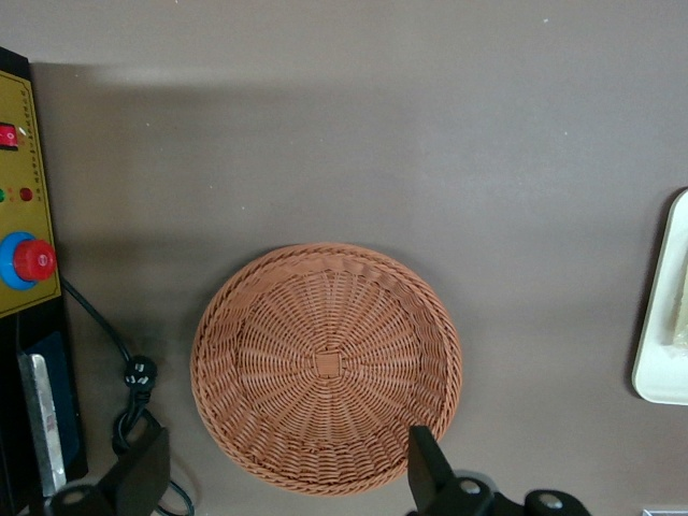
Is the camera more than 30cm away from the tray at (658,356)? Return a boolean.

True

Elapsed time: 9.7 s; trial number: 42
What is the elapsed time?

The elapsed time is 9.7 s.

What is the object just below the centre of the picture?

It is a round, shallow woven wicker basket.

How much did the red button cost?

I can't tell its price from the photo.

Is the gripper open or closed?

Open

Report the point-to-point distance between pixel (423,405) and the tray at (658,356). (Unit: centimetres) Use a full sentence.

The actual distance between pixel (423,405) and the tray at (658,356) is close to 29.9cm.

